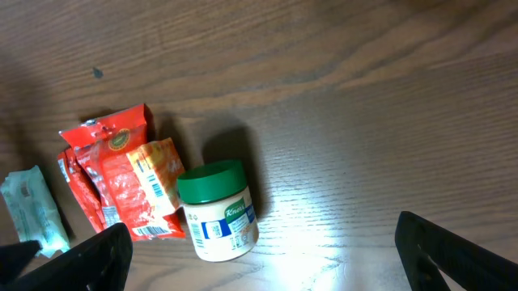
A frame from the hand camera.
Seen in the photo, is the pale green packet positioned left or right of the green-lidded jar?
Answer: Left.
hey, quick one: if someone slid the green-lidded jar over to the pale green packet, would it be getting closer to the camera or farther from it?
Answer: Farther.
